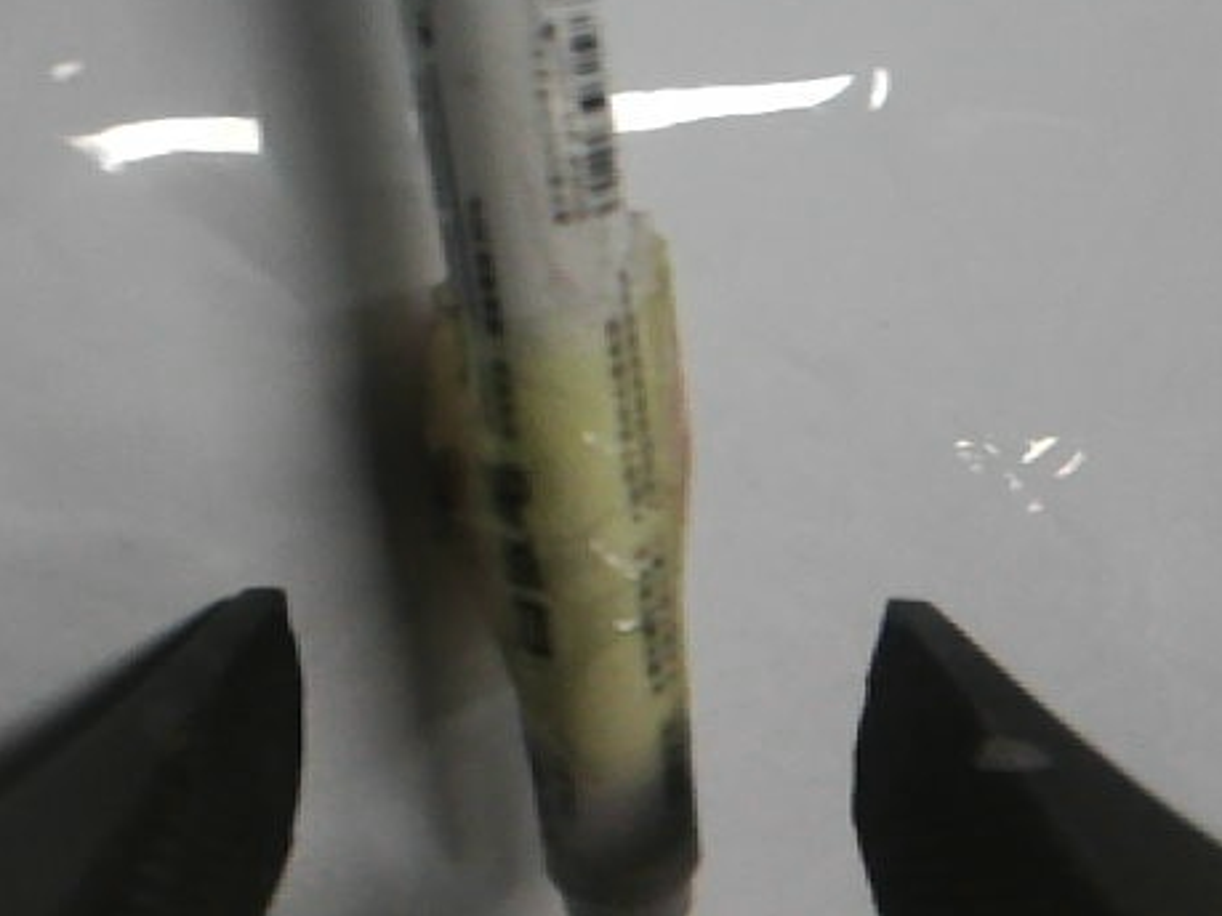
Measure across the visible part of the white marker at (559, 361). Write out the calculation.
Actual size ≈ 2.2 cm
Endpoints: (437, 375), (676, 349)
Size in pixels = sqrt((676 - 437)^2 + (375 - 349)^2) = 240 px
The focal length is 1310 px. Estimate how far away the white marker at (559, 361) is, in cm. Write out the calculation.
Distance = focal length * actual size / size in pixels = 1310 * 2.2 / 240 = 12.0 cm
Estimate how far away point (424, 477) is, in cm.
13.5
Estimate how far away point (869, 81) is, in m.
0.157
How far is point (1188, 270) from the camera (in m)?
0.198
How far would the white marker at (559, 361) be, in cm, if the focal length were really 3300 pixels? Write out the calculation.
Distance = focal length * actual size / size in pixels = 3300 * 2.2 / 240 = 30.3 cm
